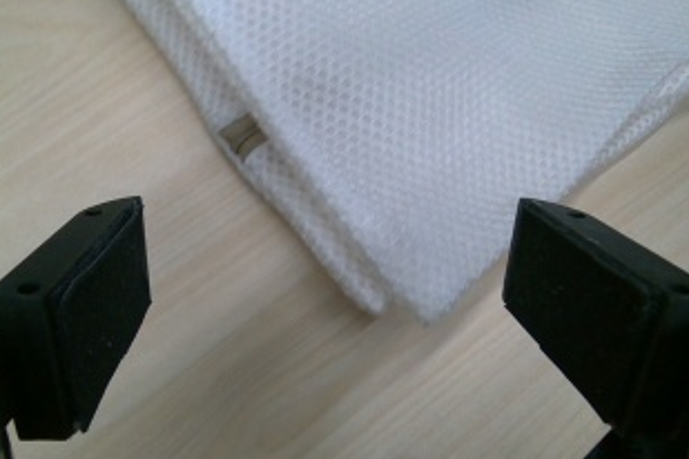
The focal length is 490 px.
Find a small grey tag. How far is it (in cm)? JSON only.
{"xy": [241, 139], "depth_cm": 18.3}
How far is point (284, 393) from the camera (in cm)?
16.2
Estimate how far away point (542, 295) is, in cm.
9.2
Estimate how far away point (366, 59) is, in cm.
19.1
